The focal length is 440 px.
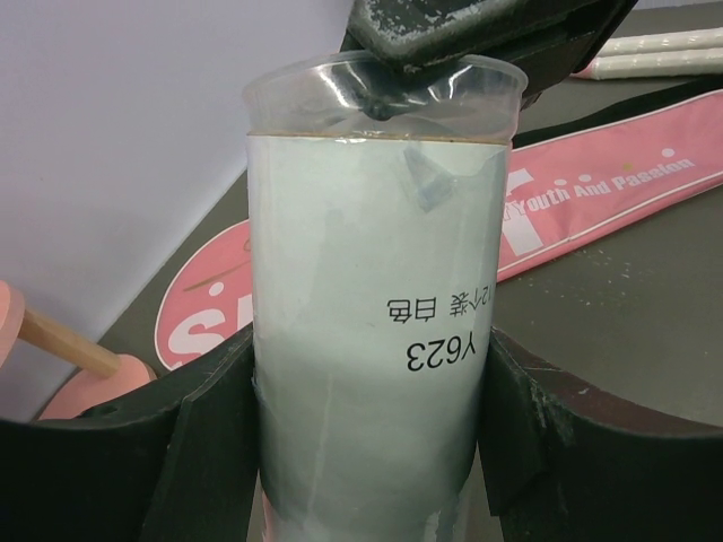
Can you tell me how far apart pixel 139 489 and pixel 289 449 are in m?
0.043

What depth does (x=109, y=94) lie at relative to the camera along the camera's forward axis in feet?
1.955

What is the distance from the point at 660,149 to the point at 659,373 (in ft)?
0.755

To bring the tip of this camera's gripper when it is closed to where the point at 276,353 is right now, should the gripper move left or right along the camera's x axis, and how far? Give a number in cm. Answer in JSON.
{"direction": "left", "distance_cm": 2.1}

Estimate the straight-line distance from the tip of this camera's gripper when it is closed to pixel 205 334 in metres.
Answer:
0.409

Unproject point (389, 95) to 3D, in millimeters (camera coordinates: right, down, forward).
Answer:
(4, -31, 76)

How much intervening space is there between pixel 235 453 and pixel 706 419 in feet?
1.104

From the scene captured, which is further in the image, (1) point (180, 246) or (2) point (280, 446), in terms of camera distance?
(1) point (180, 246)

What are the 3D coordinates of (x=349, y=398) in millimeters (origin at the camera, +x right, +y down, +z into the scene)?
(-4, 26, 91)

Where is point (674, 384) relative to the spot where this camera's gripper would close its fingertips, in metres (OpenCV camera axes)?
(0.225, 0.064, 0.171)

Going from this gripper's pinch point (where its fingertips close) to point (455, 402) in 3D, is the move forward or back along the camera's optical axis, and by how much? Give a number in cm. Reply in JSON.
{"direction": "back", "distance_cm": 5.0}

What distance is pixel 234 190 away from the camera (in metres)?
0.713

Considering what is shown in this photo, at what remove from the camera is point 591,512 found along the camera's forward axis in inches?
2.56

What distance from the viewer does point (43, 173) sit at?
0.562 meters

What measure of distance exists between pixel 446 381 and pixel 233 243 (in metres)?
0.542

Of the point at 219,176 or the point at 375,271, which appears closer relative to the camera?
the point at 375,271

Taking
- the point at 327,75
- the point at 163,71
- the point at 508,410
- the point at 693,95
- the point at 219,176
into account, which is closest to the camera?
the point at 327,75

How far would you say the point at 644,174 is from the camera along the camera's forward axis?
41.8 cm

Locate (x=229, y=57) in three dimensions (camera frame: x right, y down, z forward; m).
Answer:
(-0.224, -0.350, 0.713)

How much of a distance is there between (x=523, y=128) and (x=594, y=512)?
0.540 metres

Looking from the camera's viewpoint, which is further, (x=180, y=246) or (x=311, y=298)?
(x=180, y=246)

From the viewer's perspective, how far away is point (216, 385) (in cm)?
9.1

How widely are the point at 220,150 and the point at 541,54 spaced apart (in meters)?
0.719

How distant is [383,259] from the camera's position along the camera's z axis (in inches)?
3.23

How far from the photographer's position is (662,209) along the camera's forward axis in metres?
0.402

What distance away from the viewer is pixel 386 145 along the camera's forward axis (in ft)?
0.247

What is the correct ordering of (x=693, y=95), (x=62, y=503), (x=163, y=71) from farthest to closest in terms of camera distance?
(x=163, y=71)
(x=693, y=95)
(x=62, y=503)
